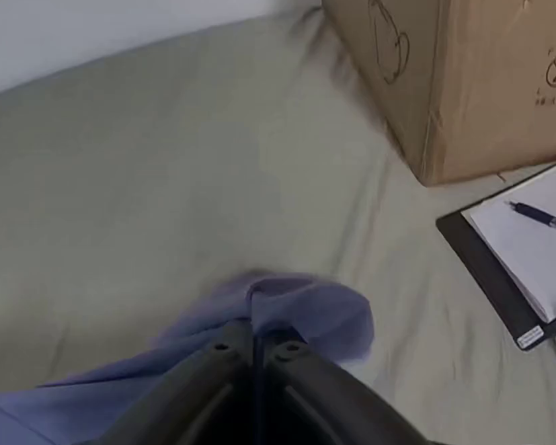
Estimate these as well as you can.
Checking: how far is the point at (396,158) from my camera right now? I'd estimate 45.7 cm.
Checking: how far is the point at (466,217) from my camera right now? I'd estimate 38.0 cm.
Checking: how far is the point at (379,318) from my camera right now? I'd estimate 33.8 cm.
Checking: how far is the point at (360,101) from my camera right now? I'd estimate 53.9 cm.
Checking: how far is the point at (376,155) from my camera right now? I'd estimate 46.4 cm.
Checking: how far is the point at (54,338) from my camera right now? I'd estimate 35.9 cm.
